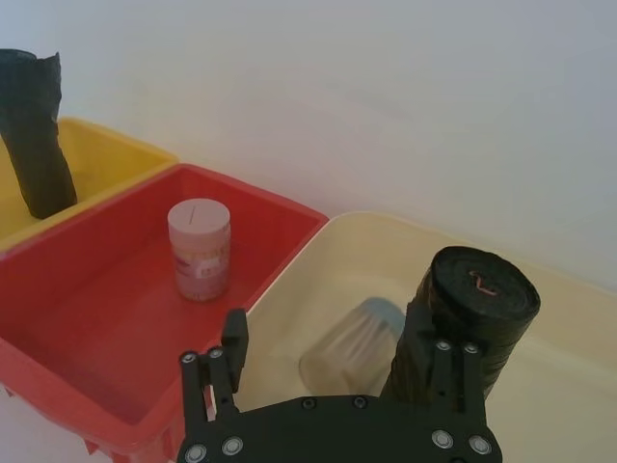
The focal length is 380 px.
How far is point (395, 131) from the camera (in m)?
0.358
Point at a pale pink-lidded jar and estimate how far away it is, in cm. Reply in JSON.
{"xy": [200, 231], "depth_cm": 29.0}
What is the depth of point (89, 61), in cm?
48.1
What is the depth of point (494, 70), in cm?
29.0
